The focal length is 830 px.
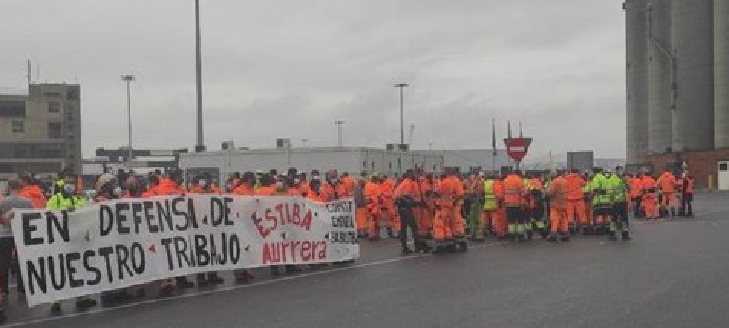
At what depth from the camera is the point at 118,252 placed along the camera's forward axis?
11370 millimetres

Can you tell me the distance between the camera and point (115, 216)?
11449mm

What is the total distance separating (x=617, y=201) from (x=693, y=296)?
915 centimetres

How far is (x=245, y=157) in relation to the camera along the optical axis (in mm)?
54154

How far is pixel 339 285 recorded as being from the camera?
39.8 ft

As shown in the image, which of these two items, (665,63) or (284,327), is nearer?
(284,327)

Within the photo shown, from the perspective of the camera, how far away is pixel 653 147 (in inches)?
2886

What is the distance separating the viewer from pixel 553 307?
31.3ft

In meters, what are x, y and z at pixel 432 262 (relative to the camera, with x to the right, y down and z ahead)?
(1.22, 1.77, 14.91)

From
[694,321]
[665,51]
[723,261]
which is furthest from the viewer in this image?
[665,51]

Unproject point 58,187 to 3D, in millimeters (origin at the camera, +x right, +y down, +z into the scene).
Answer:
(-4846, 378, 13246)

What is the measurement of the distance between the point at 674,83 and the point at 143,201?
64.5 metres

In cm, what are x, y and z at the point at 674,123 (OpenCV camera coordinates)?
(2563, -334, 6911)

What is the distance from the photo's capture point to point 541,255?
51.4ft

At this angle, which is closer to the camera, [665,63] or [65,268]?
[65,268]

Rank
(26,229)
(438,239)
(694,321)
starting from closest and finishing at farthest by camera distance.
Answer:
(694,321), (26,229), (438,239)

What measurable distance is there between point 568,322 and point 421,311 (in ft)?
5.71

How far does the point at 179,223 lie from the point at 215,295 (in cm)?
135

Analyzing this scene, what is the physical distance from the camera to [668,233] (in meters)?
20.2

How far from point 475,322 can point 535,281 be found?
3379 mm

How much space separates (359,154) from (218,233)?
118 ft

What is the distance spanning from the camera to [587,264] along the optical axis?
45.4ft

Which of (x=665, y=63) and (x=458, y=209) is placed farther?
(x=665, y=63)
